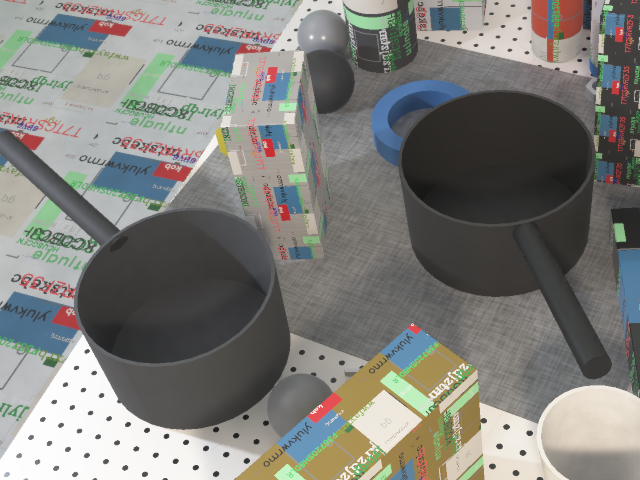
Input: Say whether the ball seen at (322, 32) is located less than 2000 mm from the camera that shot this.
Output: Yes
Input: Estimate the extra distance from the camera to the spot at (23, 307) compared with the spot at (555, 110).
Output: Approximately 1116 mm
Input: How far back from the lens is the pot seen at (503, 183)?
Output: Approximately 1083 mm
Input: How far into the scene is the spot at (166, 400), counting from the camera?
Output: Approximately 917 mm
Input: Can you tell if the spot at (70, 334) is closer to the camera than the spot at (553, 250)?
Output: No
